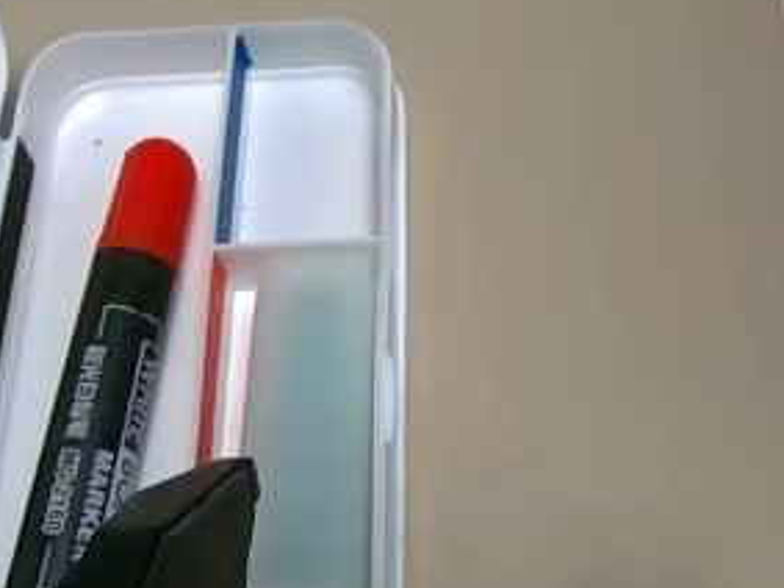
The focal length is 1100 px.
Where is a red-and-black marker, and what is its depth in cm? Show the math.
Pixel: (87, 467)
Edges: (60, 389), (151, 414)
Apparent span = √((151 - 60)² + (414 - 389)²) = 94 px
Real span ≈ 1.8 cm
Distance = focal length × real span / apparent span = 1100 × 1.8 / 94 = 21.1 cm
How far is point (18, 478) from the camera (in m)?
0.219
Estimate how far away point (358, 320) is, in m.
0.232
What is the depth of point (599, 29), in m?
0.273
